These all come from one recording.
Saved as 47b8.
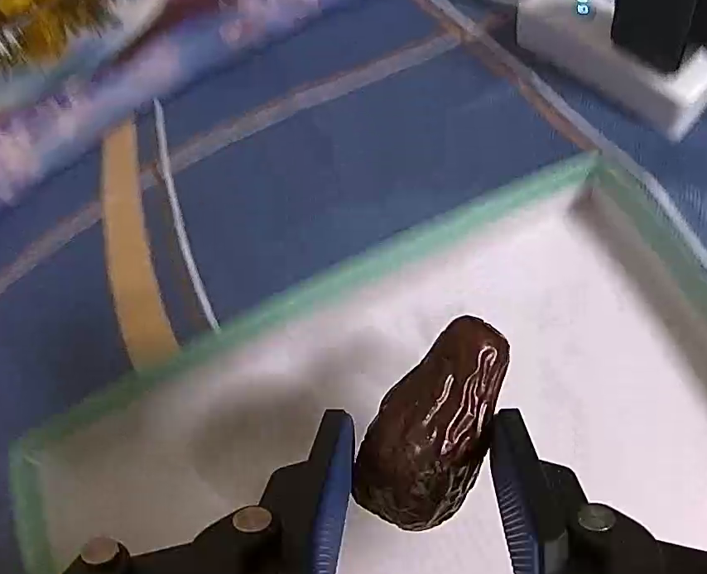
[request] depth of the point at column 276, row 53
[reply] Looking through the camera, the point at column 276, row 53 is about 307 mm away.
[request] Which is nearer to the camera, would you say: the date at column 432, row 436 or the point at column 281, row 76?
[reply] Between the date at column 432, row 436 and the point at column 281, row 76, the one more in the foreground is the date at column 432, row 436.
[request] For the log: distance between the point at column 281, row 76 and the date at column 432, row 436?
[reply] The distance of the point at column 281, row 76 from the date at column 432, row 436 is about 251 mm.
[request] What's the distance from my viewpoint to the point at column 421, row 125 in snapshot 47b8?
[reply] The distance between the lens and the point at column 421, row 125 in snapshot 47b8 is 247 mm.
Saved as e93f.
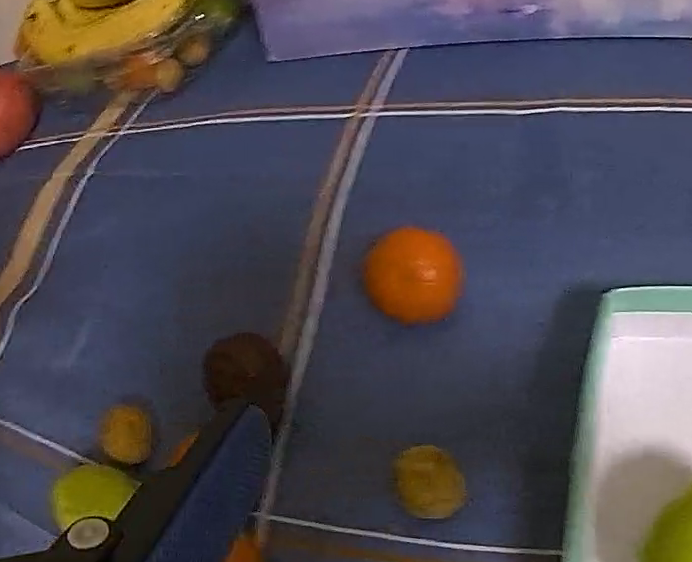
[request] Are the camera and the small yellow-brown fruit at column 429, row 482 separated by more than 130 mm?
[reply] Yes.
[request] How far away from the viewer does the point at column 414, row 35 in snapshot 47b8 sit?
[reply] The point at column 414, row 35 in snapshot 47b8 appears at a camera distance of 285 mm.
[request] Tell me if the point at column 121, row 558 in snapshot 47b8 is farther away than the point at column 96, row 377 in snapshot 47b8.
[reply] No.
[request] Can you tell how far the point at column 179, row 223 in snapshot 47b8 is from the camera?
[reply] The estimated depth of the point at column 179, row 223 in snapshot 47b8 from the camera is 250 mm.
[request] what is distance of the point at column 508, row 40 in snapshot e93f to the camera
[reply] The point at column 508, row 40 in snapshot e93f has a depth from the camera of 351 mm.
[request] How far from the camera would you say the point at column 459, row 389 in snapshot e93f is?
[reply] Measured from the camera, the point at column 459, row 389 in snapshot e93f is 229 mm away.
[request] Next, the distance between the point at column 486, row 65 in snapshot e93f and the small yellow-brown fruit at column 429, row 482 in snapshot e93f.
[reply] From the point at column 486, row 65 in snapshot e93f to the small yellow-brown fruit at column 429, row 482 in snapshot e93f it is 250 mm.
